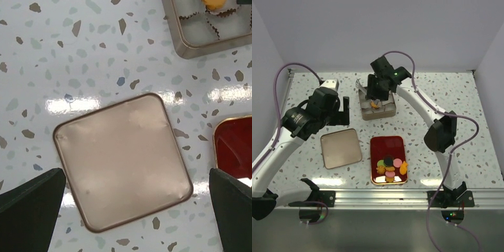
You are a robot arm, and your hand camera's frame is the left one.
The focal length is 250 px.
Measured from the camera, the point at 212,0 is 0.39 m away.
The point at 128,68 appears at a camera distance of 0.41 m.
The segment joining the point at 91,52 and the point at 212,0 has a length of 0.21 m.
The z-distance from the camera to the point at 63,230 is 0.41 m.
